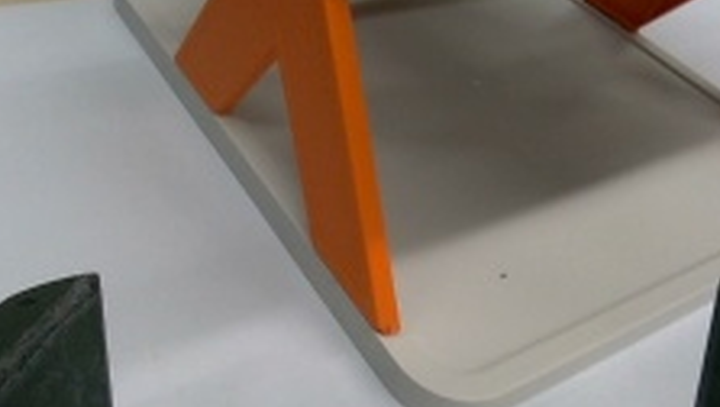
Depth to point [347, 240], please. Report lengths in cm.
~19.6 centimetres
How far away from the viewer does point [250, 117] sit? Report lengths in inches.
~10.2 inches
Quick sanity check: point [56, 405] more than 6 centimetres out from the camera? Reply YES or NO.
YES
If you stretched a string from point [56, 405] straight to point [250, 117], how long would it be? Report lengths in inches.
~7.4 inches
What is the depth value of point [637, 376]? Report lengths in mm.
~218 millimetres
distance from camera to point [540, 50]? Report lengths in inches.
~13.6 inches
